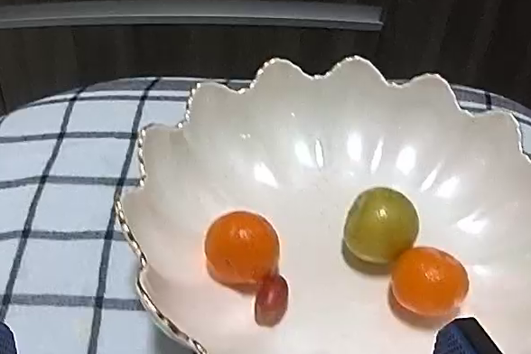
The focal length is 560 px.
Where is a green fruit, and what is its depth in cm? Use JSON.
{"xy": [379, 224], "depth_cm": 31.8}
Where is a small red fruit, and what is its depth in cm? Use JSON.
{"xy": [271, 300], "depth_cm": 30.7}
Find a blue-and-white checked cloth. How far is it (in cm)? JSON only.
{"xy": [51, 242], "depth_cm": 35.9}
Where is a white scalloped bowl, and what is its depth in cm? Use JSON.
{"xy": [493, 179], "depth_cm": 35.8}
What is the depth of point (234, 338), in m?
0.301
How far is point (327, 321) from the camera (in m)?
0.314
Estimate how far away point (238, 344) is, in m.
0.298
